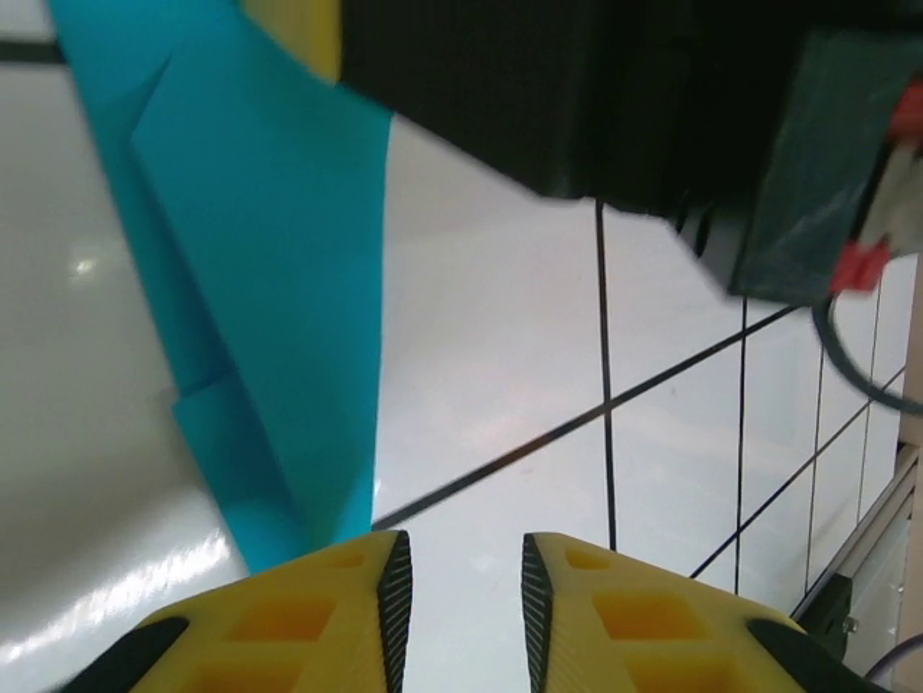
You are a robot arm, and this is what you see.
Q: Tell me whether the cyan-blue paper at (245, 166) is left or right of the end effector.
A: For the cyan-blue paper at (245, 166), it's left.
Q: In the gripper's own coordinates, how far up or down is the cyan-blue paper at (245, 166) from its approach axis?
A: It's 5.6 centimeters up.
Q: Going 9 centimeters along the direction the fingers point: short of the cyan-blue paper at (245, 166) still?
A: No.
